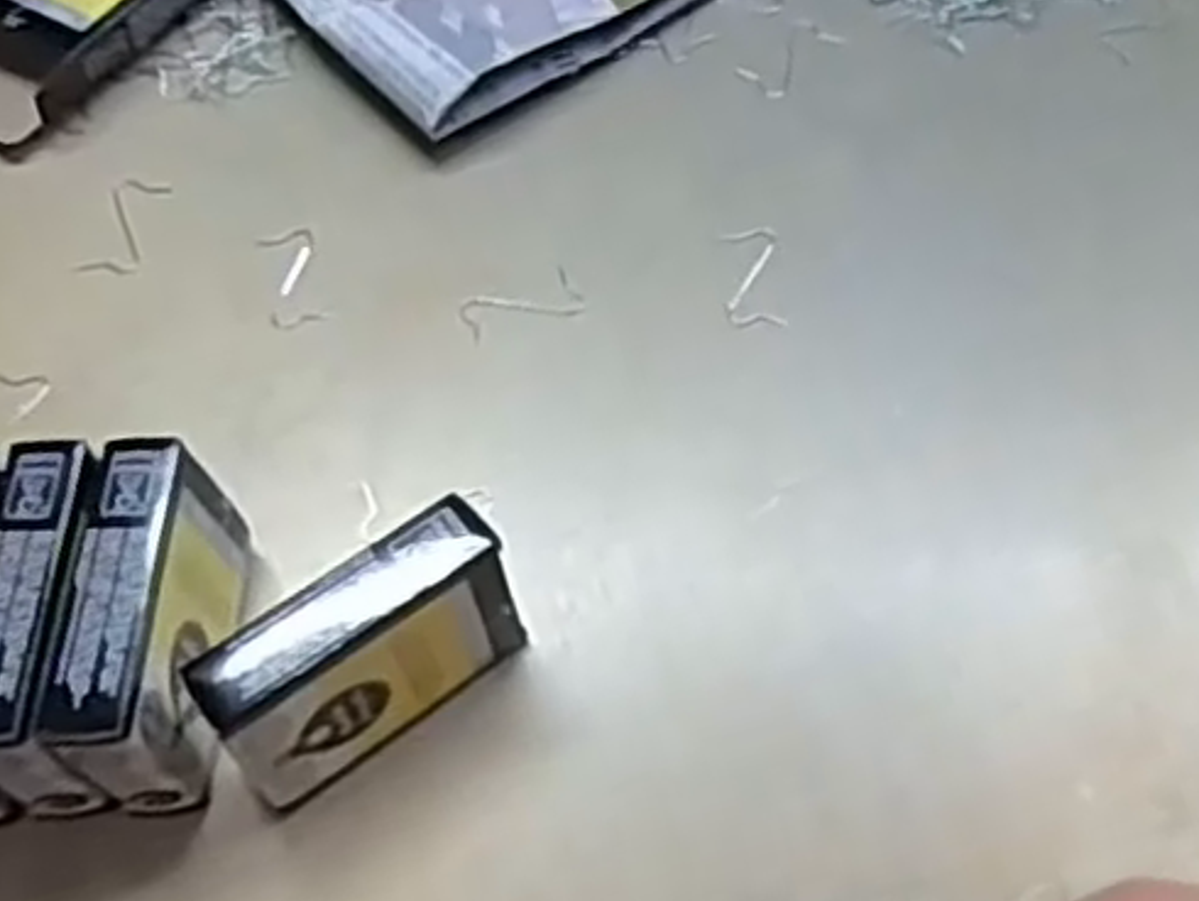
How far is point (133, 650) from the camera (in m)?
0.339
